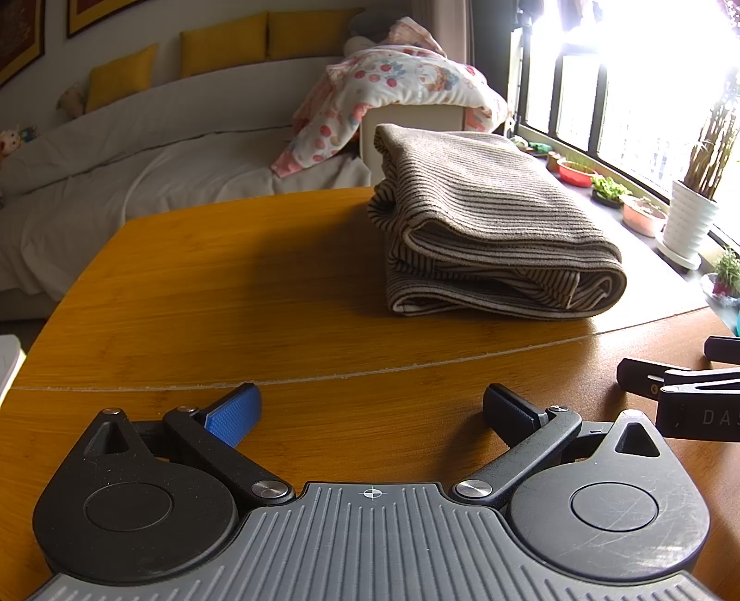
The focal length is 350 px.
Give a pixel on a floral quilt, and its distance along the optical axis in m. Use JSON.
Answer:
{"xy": [407, 83], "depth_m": 0.588}

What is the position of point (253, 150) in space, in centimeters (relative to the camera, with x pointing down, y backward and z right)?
(-42.3, -83.0, -31.5)

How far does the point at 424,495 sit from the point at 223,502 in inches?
1.53

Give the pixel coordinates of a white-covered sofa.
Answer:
[138, 153]

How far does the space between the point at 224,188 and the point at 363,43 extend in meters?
0.76

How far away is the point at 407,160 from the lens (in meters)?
0.19

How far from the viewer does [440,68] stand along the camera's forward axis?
1.966 ft

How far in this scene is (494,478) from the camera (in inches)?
2.59

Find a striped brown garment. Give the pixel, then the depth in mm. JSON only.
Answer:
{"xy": [486, 222], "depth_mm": 181}

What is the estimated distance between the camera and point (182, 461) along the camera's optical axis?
0.08 m

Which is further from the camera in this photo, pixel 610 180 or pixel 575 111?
pixel 575 111

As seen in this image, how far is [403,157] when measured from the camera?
0.19 meters

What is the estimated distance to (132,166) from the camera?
85.1 cm

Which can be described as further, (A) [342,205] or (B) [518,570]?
(A) [342,205]

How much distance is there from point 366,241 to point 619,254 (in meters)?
0.19

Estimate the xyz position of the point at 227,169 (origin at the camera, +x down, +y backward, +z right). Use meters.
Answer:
(-0.336, -0.747, -0.349)

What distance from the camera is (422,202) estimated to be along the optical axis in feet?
0.53

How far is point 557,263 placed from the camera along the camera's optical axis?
0.17m

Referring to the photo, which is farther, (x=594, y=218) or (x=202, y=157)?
(x=202, y=157)

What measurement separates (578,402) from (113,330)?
0.29 meters
